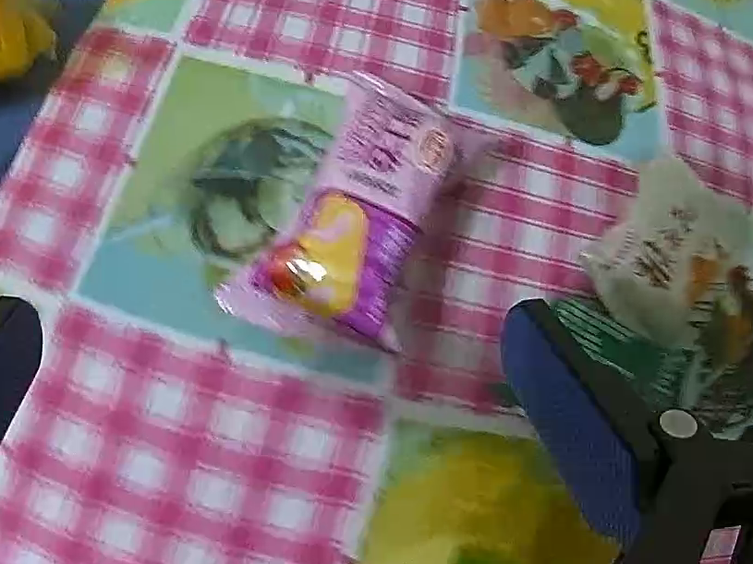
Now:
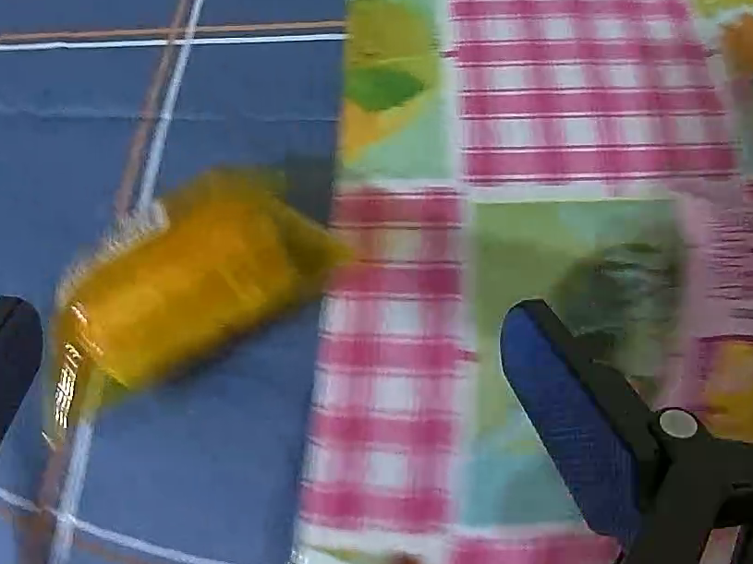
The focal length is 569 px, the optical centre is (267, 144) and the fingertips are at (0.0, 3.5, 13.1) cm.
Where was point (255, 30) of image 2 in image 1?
out of view
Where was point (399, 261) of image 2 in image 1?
[108, 80]
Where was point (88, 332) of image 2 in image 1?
out of view
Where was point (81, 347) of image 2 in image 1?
out of view
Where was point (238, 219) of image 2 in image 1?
out of view
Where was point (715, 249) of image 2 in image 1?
[355, 123]
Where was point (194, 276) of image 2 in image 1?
out of view
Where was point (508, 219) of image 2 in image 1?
[203, 73]
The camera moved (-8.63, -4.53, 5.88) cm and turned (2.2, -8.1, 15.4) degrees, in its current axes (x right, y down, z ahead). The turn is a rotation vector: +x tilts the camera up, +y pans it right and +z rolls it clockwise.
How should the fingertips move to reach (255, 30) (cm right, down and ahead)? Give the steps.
Match in image 1: out of view, so can't triangulate
Estimated depth ≈ 26.9 cm
Right of the camera = (x - centre x) · depth / focal length = (255 - 267) · 26.9 / 569 = -0.6 cm
Down from the camera = (y - centre y) · depth / focal length = (30 - 144) · 26.9 / 569 = -5.4 cm
From the fingertips = (right, down, depth) - fingertips = (-0.6, -5.4, 26.9) - (0.0, 3.5, 13.1) = (-0.6, -8.9, 13.8) cm
Between the fingers? no
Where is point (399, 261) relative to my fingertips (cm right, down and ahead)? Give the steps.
Match in image 1: (108, 80)
Lens distortion: small
Corrected for the turn = (108, 80) rotated by (-2.2, 8.1, -15.4) degrees = (183, 136)
Disparity in x = 183 - 399 = -216 px
Pixels from centre = 183 - 267 = -84 px
Depth = (focal length · move right - pixels from centre · move ahead) / disparity = (569 · (-8.63) - (-84) · 5.88) / (-216) = (-4910.47 - (-493.92)) / (-216) = -4416.55 / (-216) = 20.4 cm
Right of the camera ≈ 4.9 cm
Down from the camera ≈ 4.4 cm
From the fingertips = (right, down, depth) - fingertips = (4.9, 4.4, 20.4) - (0.0, 3.5, 13.1) = (4.9, 0.9, 7.3) cm
Between the fingers? no
